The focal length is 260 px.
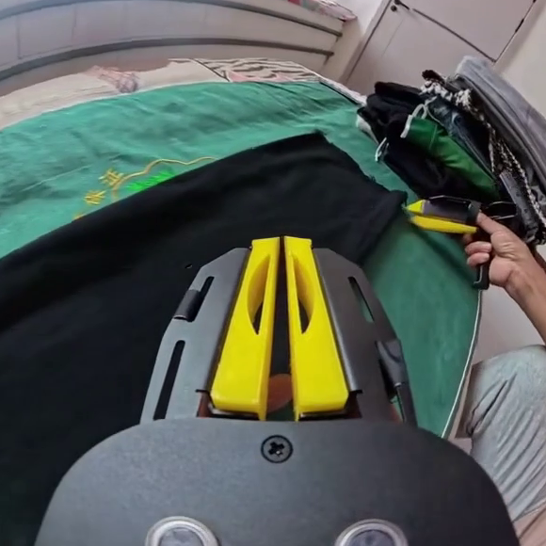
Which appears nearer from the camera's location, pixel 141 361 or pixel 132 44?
pixel 141 361

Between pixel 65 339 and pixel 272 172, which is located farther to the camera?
pixel 272 172

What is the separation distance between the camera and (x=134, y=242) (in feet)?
0.86

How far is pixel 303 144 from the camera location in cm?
46.8

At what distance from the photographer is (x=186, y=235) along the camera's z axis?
0.965 feet

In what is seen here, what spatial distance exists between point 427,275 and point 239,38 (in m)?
1.66

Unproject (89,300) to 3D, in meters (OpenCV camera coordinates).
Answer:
(-0.172, 0.029, 0.218)

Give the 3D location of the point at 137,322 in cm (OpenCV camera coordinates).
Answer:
(-12.4, 4.7, 22.7)

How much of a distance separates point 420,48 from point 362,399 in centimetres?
243.5

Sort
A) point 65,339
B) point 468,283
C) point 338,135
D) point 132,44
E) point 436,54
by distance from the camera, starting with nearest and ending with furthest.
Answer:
point 65,339, point 468,283, point 338,135, point 132,44, point 436,54

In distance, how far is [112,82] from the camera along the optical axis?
0.43 metres

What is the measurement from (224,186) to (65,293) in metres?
0.23

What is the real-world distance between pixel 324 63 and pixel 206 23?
1374 millimetres

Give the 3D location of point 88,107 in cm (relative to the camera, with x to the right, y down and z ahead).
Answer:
(-32.7, -27.6, 34.0)

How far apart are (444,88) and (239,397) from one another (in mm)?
648

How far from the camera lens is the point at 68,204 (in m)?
0.27

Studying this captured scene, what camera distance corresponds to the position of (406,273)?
1.290 feet

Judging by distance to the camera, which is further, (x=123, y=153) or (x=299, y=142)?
(x=299, y=142)

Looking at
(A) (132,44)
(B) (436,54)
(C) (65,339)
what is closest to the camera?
(C) (65,339)

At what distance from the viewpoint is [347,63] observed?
1773 millimetres

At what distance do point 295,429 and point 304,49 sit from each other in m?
2.37

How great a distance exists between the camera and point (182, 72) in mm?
545

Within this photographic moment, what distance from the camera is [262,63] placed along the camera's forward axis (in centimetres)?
76.9
